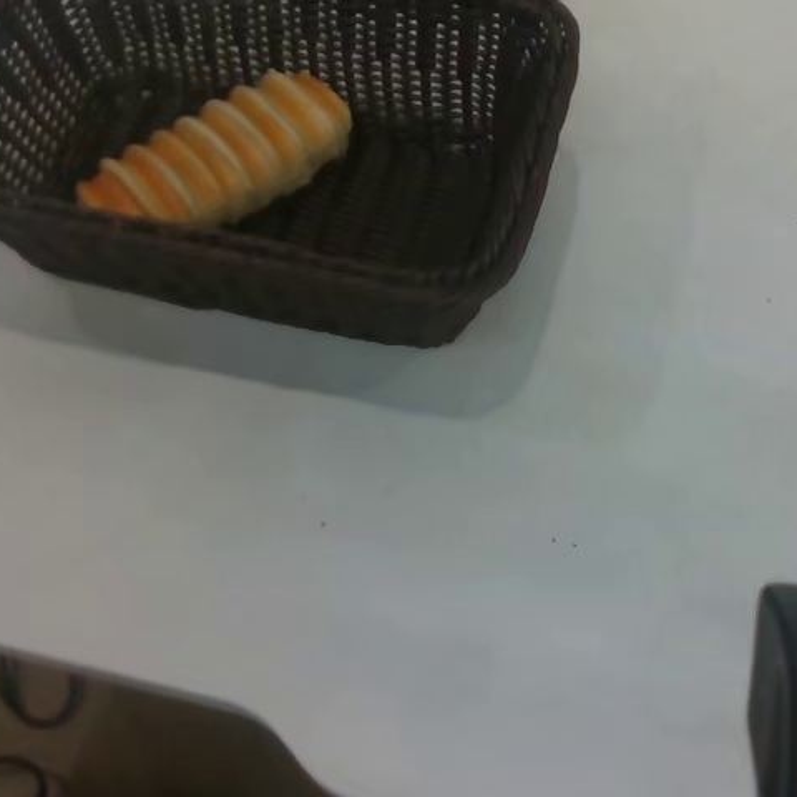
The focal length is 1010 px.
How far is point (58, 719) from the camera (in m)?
1.21
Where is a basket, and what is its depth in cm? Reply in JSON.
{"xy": [532, 150], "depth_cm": 45.9}
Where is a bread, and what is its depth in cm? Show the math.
Location: (218, 146)
Edge pixels: (192, 117), (246, 214)
Apparent size = sqrt((246 - 192)^2 + (214 - 117)^2) = 111 px
Actual size ≈ 5.3 cm
Distance = focal length * actual size / apparent size = 1010 * 5.3 / 111 = 48.2 cm
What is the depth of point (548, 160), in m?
0.46
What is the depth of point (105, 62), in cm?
56.7
